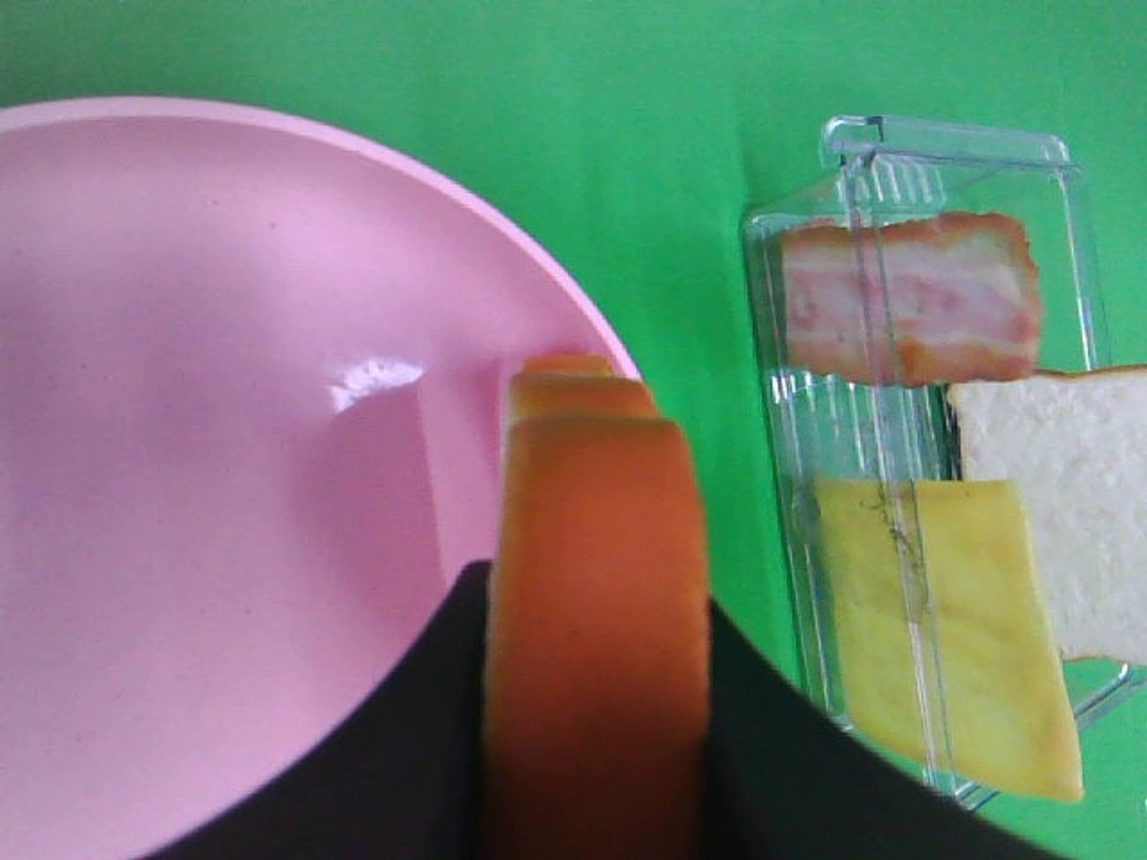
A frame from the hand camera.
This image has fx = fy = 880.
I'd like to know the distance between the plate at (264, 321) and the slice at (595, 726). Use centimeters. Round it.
approx 14 centimeters

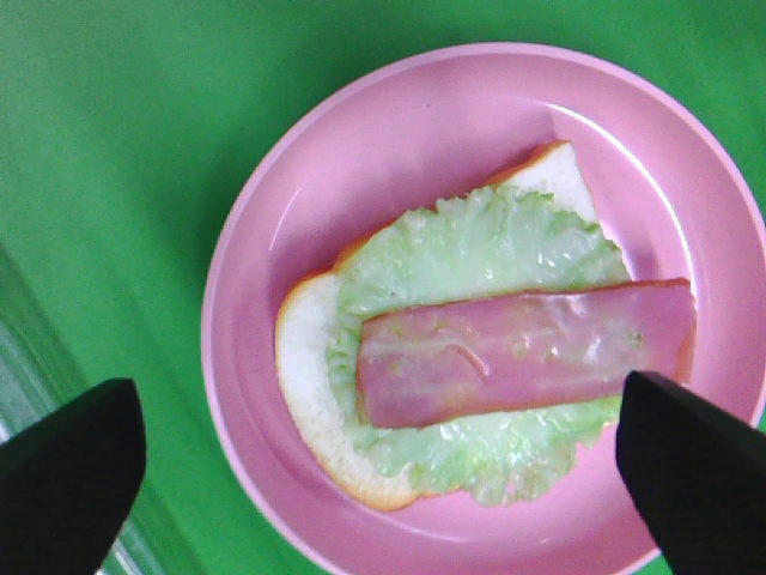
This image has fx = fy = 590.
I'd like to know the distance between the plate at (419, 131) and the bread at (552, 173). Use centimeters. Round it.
approx 5 centimeters

